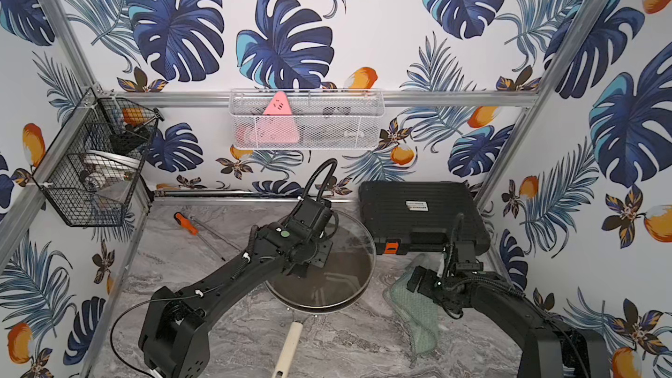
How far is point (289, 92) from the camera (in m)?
0.943
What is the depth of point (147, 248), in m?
1.116
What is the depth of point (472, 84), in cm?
93.8
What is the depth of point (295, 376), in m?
0.864
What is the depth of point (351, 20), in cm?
80.7
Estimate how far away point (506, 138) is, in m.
1.071
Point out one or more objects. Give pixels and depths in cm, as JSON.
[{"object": "green waffle cloth checkered trim", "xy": [419, 313], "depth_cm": 94.4}, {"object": "black plastic tool case", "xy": [406, 216], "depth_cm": 111.3}, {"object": "black wire basket", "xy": [89, 175], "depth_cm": 85.2}, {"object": "orange handled screwdriver", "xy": [179, 217], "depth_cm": 116.1}, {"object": "pink triangular item", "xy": [276, 125], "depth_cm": 93.4}]
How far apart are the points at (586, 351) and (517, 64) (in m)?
0.767
